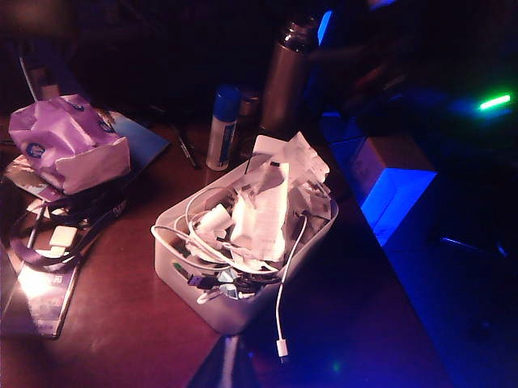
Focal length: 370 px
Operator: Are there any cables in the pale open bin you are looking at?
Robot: Yes, there are.
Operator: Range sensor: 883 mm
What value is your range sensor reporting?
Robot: 883 mm
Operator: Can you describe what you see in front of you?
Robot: A dimly lit table holds a pale open bin filled with crumpled paper and cables, with a small blue-capped container and a tall dark flask behind it. On the left are a purple and white crumpled package and some cables, and blue light falls over a box on the right.
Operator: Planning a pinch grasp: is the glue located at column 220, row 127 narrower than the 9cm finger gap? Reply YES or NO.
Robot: YES
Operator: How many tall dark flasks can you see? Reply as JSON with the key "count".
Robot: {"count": 1}
